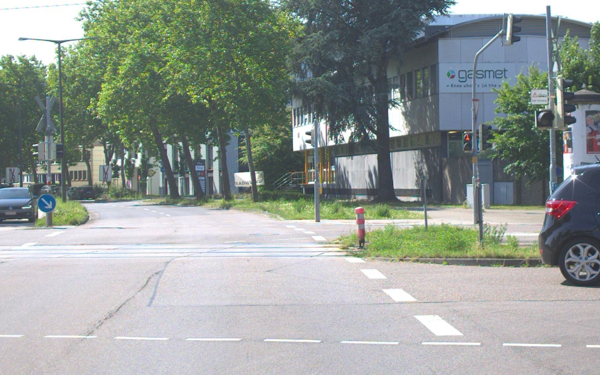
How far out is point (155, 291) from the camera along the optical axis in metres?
16.7

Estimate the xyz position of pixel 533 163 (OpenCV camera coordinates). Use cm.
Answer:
(997, -102, 5544)

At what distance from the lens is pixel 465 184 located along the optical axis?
217 feet

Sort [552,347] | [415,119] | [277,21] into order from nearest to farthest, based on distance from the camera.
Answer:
[552,347], [277,21], [415,119]

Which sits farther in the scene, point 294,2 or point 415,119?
point 415,119

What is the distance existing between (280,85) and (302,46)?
22.9 ft

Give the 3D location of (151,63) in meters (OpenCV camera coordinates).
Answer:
(-8.32, -6.88, 72.63)

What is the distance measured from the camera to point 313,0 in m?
67.3

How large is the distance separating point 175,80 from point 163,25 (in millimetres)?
4442

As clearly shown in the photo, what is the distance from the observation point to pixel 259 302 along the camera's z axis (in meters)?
15.2

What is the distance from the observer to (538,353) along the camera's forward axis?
1088 cm

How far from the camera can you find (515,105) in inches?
2223

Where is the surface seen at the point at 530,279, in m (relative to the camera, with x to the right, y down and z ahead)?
(3.11, 1.23, 17.51)

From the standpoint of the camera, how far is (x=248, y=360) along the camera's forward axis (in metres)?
10.5

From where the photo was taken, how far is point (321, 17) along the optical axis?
2630 inches

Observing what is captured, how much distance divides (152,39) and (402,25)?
17.0 meters

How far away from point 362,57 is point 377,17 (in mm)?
2183

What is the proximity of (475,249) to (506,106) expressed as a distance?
46847 millimetres

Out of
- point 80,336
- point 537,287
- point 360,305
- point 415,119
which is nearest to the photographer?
point 80,336

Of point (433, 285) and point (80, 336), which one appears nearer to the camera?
point (80, 336)

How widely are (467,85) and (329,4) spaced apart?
820cm

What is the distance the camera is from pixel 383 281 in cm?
1756

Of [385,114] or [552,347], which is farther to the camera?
[385,114]
